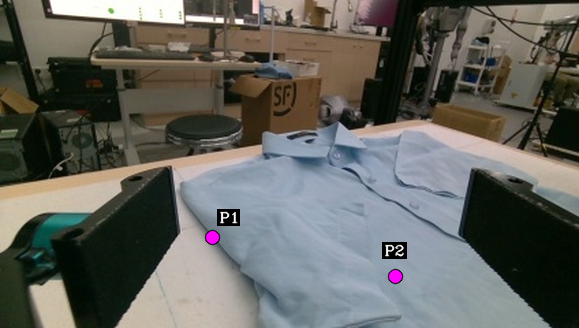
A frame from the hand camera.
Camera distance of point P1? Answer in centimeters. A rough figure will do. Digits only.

27

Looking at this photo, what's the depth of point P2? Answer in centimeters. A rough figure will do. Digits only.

24

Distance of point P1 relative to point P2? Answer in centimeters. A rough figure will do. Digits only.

16

